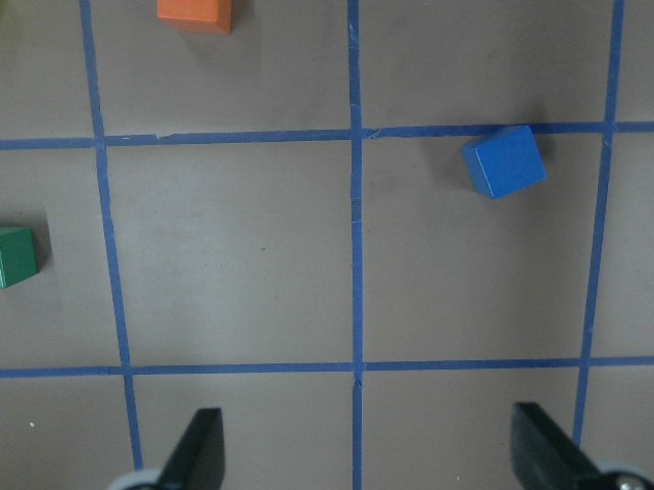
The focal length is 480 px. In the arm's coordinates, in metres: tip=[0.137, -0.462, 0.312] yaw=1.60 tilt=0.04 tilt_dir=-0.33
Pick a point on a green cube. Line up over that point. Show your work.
Green cube: pixel (16, 245)
Where the gripper would land: (346, 254)
Gap right in the image ~ -0.315 m
Gap up in the image ~ 0.021 m
Image right, in the arm's axes = (cos(yaw), sin(yaw)) = (cos(1.60), sin(1.60)) = (-0.029, 1.000)
Image up, in the arm's axes = (-sin(yaw), cos(yaw)) = (-1.000, -0.029)
Move = gap right * image right + gap up * image up = -0.315 * (-0.029, 1.000) + 0.021 * (-1.000, -0.029) = (-0.012, -0.316) m
Target = tip + move = (0.137, -0.462) + (-0.012, -0.316) = (0.125, -0.778) m
Distance to move = sqrt((-0.012)**2 + (-0.316)**2) = 0.316 m
Already lined up (within 0.02 m)? 0.316 >= 0.02, so no
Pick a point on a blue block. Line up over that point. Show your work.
Blue block: pixel (503, 160)
Where the gripper would land: (346, 254)
Gap right in the image ~ 0.134 m
Gap up in the image ~ 0.088 m
Image right, in the arm's axes = (cos(yaw), sin(yaw)) = (cos(1.60), sin(1.60)) = (-0.029, 1.000)
Image up, in the arm's axes = (-sin(yaw), cos(yaw)) = (-1.000, -0.029)
Move = gap right * image right + gap up * image up = 0.134 * (-0.029, 1.000) + 0.088 * (-1.000, -0.029) = (-0.092, 0.131) m
Target = tip + move = (0.137, -0.462) + (-0.092, 0.131) = (0.045, -0.331) m
Distance to move = sqrt((-0.092)**2 + 0.131**2) = 0.160 m
Already lined up (within 0.02 m)? 0.160 >= 0.02, so no
